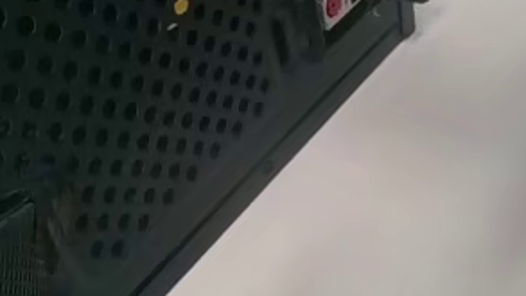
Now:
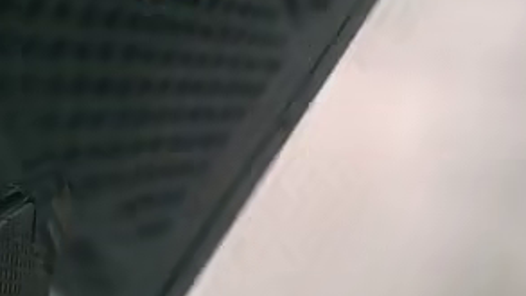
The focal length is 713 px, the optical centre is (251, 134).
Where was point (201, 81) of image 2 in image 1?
[175, 112]
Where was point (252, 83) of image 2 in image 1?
[233, 122]
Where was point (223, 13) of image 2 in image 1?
[204, 49]
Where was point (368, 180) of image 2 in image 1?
[342, 231]
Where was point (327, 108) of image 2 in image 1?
[316, 157]
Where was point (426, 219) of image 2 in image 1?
[390, 276]
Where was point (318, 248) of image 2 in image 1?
[280, 292]
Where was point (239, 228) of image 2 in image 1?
[208, 264]
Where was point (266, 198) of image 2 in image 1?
[240, 238]
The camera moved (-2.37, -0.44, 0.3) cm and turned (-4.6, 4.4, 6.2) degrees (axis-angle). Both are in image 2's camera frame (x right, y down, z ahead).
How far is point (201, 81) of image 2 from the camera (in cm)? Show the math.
In image 1: (175, 112)
Lens distortion: small
With the camera's turn undone = (175, 112) rotated by (4.6, -4.4, -6.2) degrees = (113, 65)
Disparity in x = 113 - 201 = -88 px
Pixels from centre = 113 - 251 = -138 px
Depth = (focal length * move right - pixels from centre * move ahead) / disparity = (713 * (-2.37) - (-138) * 0.3) / (-88) = (-1689.81 - (-41.4)) / (-88) = -1648.41 / (-88) = 18.7 cm
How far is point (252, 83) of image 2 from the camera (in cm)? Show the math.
In image 1: (233, 122)
Lens distortion: small
With the camera's turn undone = (233, 122) rotated by (4.6, -4.4, -6.2) degrees = (174, 69)
Disparity in x = 174 - 252 = -78 px
Pixels from centre = 174 - 251 = -77 px
Depth = (focal length * move right - pixels from centre * move ahead) / disparity = (713 * (-2.37) - (-77) * 0.3) / (-78) = (-1689.81 - (-23.1)) / (-78) = -1666.71 / (-78) = 21.4 cm
